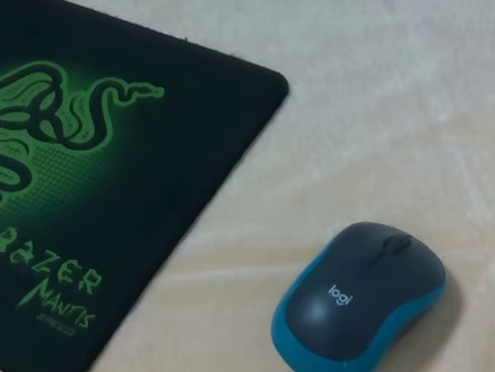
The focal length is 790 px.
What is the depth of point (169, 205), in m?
0.464
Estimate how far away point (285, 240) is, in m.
0.441
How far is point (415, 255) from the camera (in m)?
0.392
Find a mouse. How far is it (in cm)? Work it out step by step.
Location: (375, 280)
Edge pixels: (293, 369), (415, 238)
Size in the image = √((415 - 293)² + (369 - 238)²) = 179 px
True size ≈ 9.1 cm
Depth = focal length · true size / size in the image = 790 · 9.1 / 179 = 40.2 cm
